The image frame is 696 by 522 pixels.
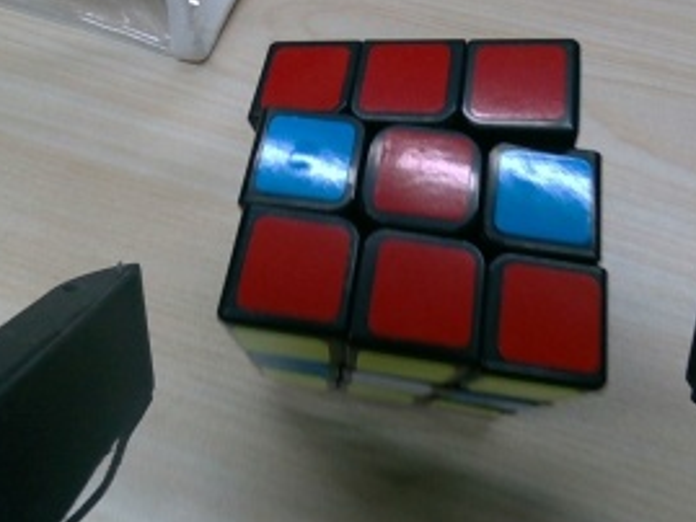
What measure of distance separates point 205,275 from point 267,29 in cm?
8.5

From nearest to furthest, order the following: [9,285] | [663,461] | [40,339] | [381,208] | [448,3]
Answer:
[40,339], [381,208], [663,461], [9,285], [448,3]

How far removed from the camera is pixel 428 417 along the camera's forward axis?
0.133 meters

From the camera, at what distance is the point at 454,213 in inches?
3.39

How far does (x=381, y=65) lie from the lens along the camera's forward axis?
9.6cm

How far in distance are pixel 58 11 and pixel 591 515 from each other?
215 millimetres

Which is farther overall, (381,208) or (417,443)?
(417,443)

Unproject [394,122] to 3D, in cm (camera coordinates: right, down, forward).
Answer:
(0.8, -2.3, 9.3)

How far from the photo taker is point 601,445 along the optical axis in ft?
0.420

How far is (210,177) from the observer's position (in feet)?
0.530

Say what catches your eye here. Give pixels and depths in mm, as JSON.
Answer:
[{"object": "puzzle cube", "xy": [417, 210], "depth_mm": 87}]

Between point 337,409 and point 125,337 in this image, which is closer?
point 125,337

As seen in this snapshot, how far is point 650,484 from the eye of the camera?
0.124 metres

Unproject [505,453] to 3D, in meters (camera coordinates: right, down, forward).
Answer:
(0.036, 0.044, 0.129)

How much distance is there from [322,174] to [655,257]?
10.2 centimetres

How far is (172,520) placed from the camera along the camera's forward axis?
0.129 meters

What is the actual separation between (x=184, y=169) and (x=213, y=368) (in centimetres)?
5.9

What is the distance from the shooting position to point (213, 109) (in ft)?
0.558
